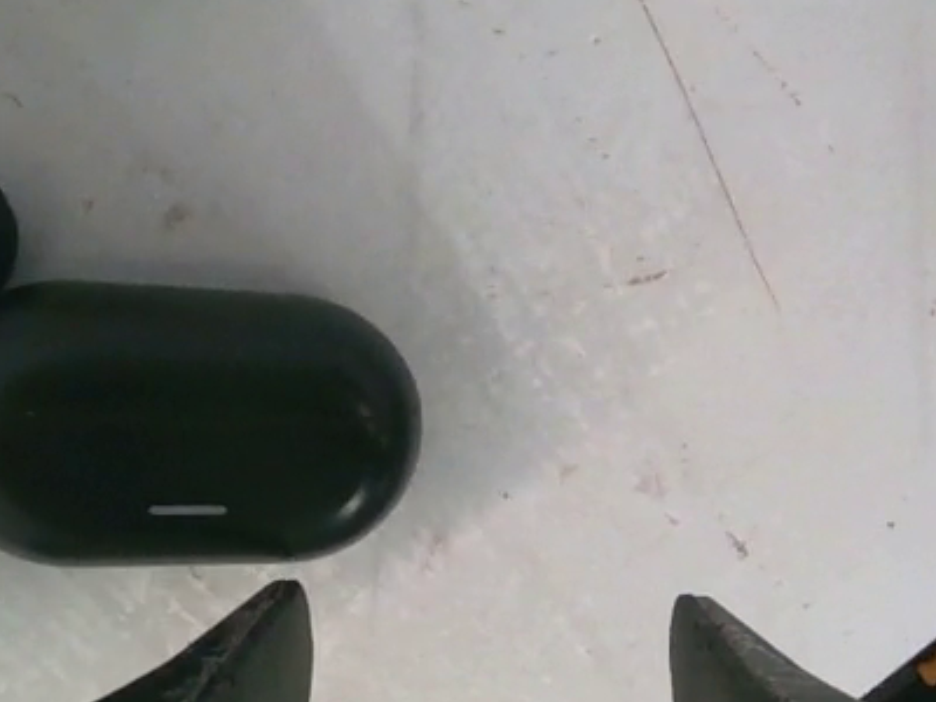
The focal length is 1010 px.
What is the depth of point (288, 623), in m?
0.153
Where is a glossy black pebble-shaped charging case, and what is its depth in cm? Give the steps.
Position in the image: (157, 422)
Edge pixels: (16, 553), (114, 285)
Apparent size = √((114 - 16)² + (553 - 285)²) = 285 px
Real size ≈ 3.8 cm
Depth = focal length × real size / apparent size = 1010 × 3.8 / 285 = 13.5 cm
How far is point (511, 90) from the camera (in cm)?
15.1
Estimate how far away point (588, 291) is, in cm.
16.7
